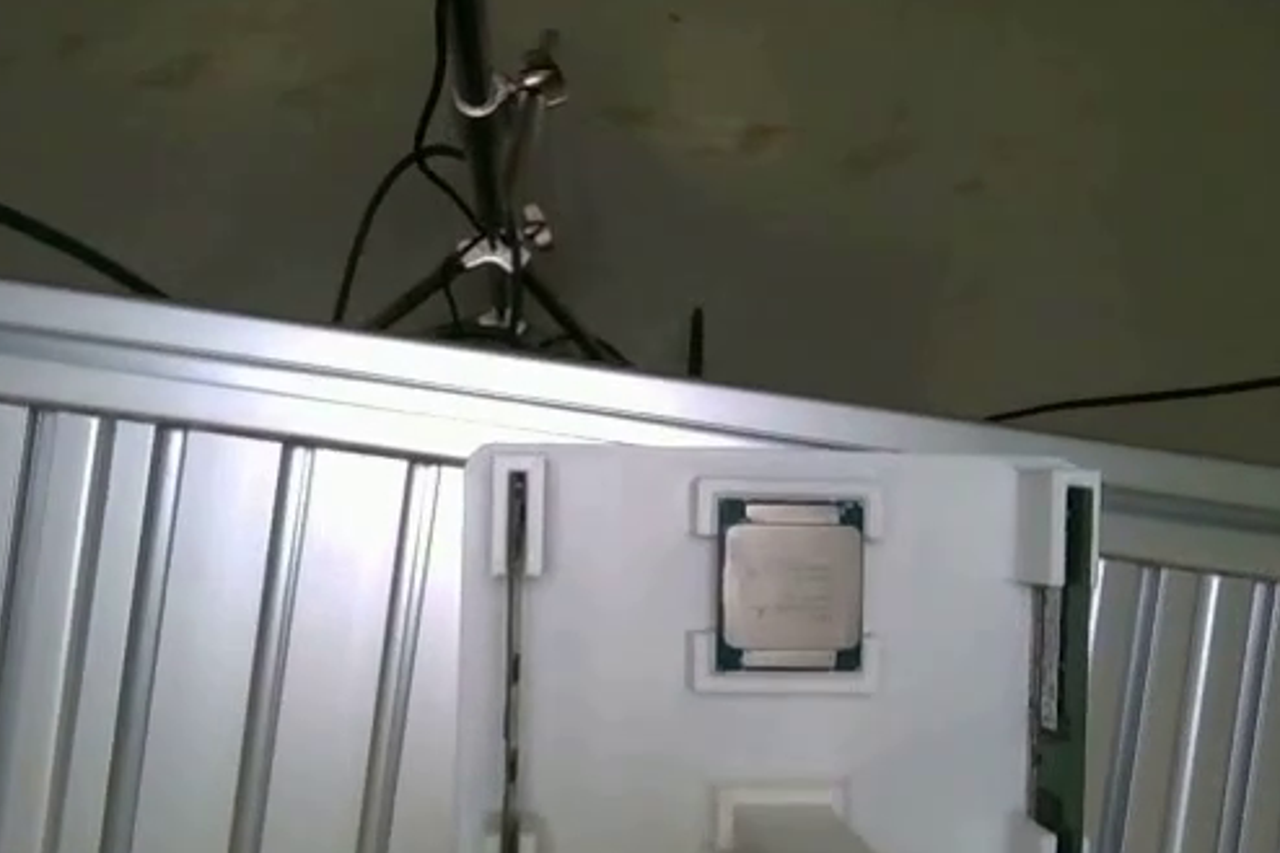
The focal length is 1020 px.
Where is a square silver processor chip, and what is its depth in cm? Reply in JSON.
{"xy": [791, 576], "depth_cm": 30.7}
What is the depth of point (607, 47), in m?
1.201
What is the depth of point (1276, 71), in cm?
126.0
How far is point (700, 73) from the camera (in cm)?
120.8
